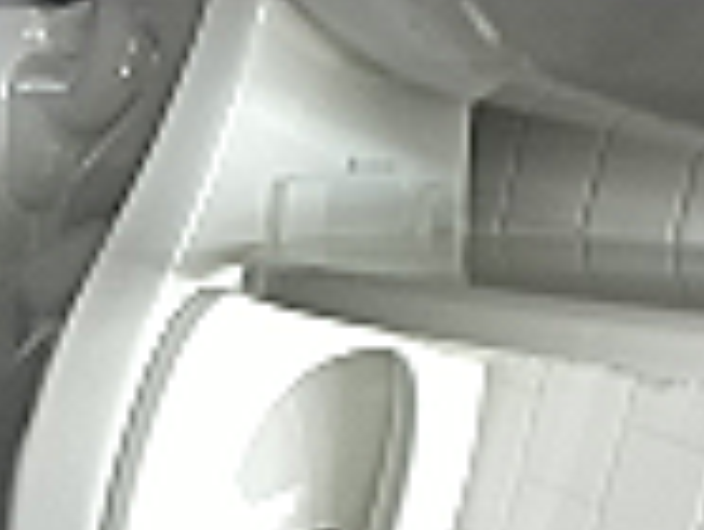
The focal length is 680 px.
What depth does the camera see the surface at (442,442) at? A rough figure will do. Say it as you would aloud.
Fifty-three centimetres
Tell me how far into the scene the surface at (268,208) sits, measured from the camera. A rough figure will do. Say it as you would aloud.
Forty-one centimetres
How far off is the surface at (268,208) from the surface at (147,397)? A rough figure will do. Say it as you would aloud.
Thirteen centimetres
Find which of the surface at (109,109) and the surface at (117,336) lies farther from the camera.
The surface at (109,109)
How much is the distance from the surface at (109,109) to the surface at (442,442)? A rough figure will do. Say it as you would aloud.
Thirty-nine centimetres
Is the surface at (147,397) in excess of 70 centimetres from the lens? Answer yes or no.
No
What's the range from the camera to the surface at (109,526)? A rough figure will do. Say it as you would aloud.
Thirty-four centimetres
